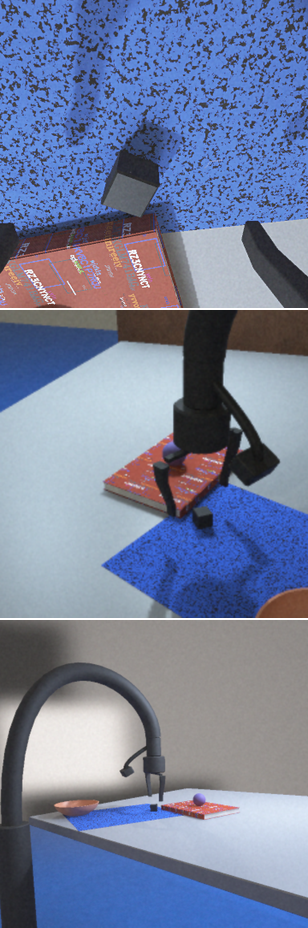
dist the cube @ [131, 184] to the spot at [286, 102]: 9 centimetres
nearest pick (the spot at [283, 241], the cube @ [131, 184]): the cube @ [131, 184]
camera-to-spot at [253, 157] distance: 15 centimetres
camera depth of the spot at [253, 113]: 14 centimetres
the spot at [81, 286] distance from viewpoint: 18 centimetres
